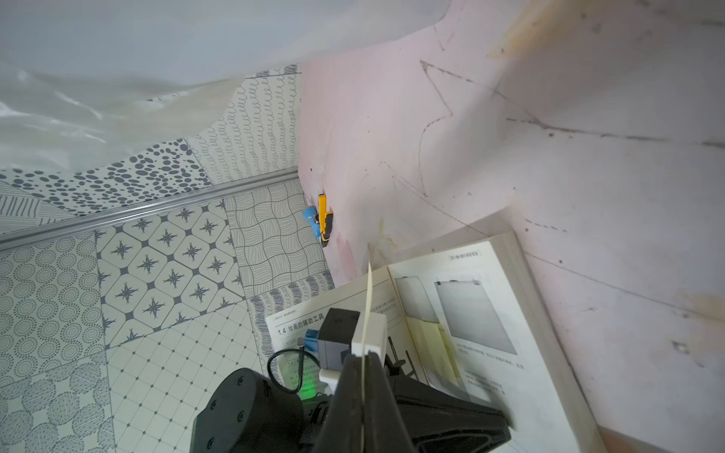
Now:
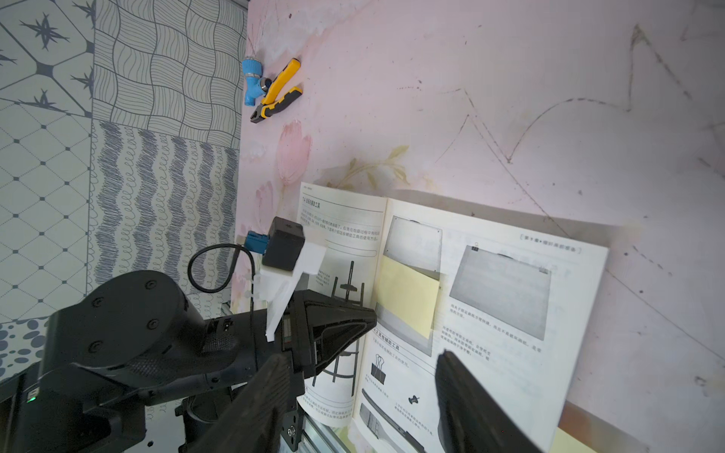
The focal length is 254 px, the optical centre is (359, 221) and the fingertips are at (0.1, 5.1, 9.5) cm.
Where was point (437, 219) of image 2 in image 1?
[412, 268]
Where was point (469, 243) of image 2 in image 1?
[434, 280]
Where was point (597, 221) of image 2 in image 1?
[493, 211]
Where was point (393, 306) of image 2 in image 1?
[431, 363]
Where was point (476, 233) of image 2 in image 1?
[432, 269]
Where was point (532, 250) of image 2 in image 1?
[460, 267]
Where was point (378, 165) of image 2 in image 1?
[378, 240]
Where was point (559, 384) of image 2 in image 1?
[555, 403]
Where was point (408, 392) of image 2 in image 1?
out of view
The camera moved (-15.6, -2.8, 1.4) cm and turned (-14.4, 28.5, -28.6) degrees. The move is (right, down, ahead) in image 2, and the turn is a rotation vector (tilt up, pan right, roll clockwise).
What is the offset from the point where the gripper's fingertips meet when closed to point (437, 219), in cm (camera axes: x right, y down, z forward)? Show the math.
Match in image 1: (412, 268)
Lens distortion: small
Corrected for the turn = (412, 268) rotated by (14.4, -28.5, 28.6) degrees = (274, 193)
Shift in x = 274 − 437 = -163 px
Pixels from centre = 274 − 359 = -85 px
Depth = (focal length × move right − pixels from centre × move ahead) / shift = (254 × (-15.6) − (-85) × 1.4) / (-163) = (-3962.4 − (-119)) / (-163) = -3843.4 / (-163) = 23.6 cm
Right of the camera = (x − centre x) × depth / focal length = (437 − 359) × 23.6 / 254 = 7.2 cm
Down from the camera = (y − centre y) × depth / focal length = (219 − 221) × 23.6 / 254 = -0.2 cm
From the fingertips = (right, down, depth) − fingertips = (7.2, -0.2, 23.6) − (0.1, 5.1, 9.5) = (7.1, -5.3, 14.1) cm
Between the fingers? no
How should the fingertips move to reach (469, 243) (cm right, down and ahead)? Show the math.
Match in image 1: (434, 280)
Lens distortion: small
Corrected for the turn = (434, 280) rotated by (14.4, -28.5, 28.6) degrees = (288, 213)
Shift in x = 288 − 469 = -181 px
Pixels from centre = 288 − 359 = -71 px
Depth = (focal length × move right − pixels from centre × move ahead) / shift = (254 × (-15.6) − (-71) × 1.4) / (-181) = (-3962.4 − (-99.4)) / (-181) = -3863 / (-181) = 21.3 cm
Right of the camera = (x − centre x) × depth / focal length = (469 − 359) × 21.3 / 254 = 9.2 cm
Down from the camera = (y − centre y) × depth / focal length = (243 − 221) × 21.3 / 254 = 1.8 cm
From the fingertips = (right, down, depth) − fingertips = (9.2, 1.8, 21.3) − (0.1, 5.1, 9.5) = (9.1, -3.3, 11.8) cm
Between the fingers? no
